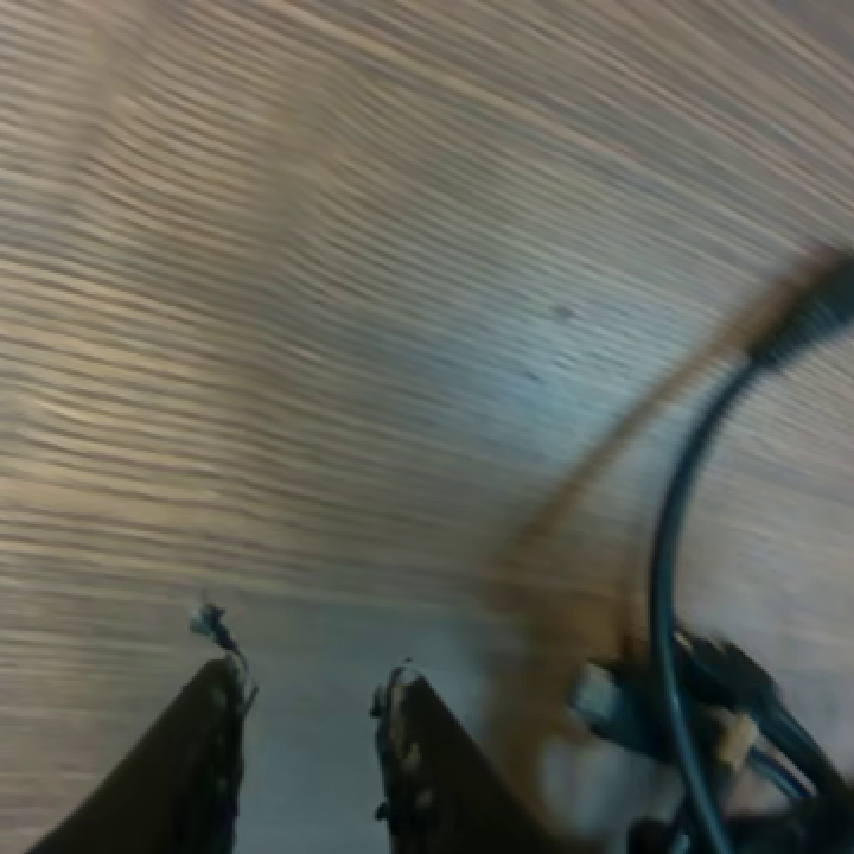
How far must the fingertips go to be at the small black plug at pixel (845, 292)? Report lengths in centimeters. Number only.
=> 18.9
